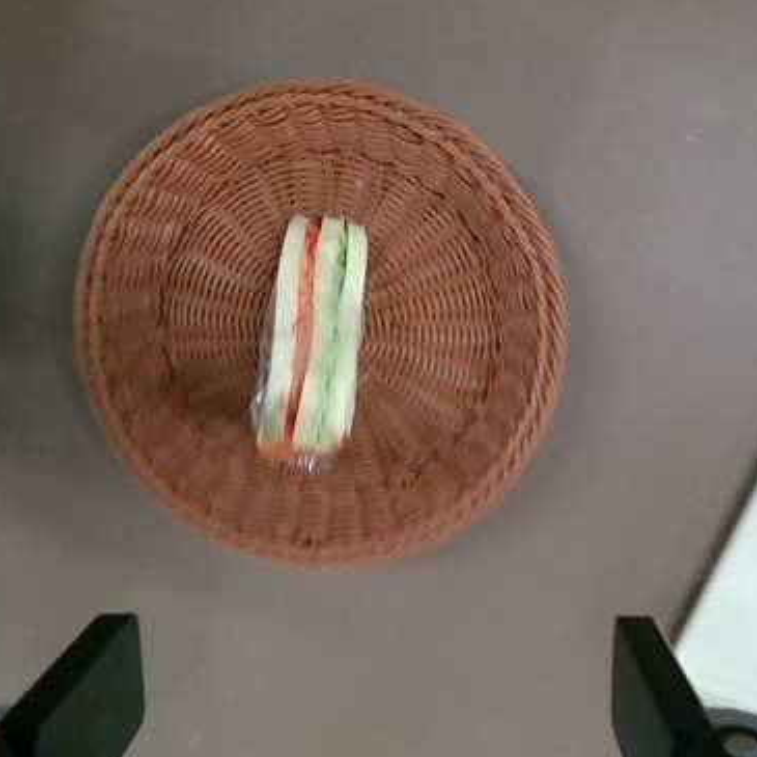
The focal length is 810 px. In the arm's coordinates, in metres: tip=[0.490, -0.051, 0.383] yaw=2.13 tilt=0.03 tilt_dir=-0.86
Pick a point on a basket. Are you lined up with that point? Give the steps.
Basket: pixel (438, 318)
Going straight down, the gripper lands at: (435, 355)
Gap right in the image ≈ 0.003 m
Gap up in the image ≈ 0.024 m
Image right, in the arm's axes = (cos(yaw), sin(yaw)) = (cos(2.13), sin(2.13)) = (-0.531, 0.848)
Image up, in the arm's axes = (-sin(yaw), cos(yaw)) = (-0.848, -0.531)
Move = gap right × image right + gap up × image up = 0.003 × (-0.531, 0.848) + 0.024 × (-0.848, -0.531) = (-0.022, -0.010) m
New position = tip + move = (0.490, -0.051) + (-0.022, -0.010) = (0.468, -0.061) m
Distance to move = √((-0.022)² + (-0.010)²) = 0.024 m
Lined up (within 0.02 m)? 0.024 ≥ 0.02, so no
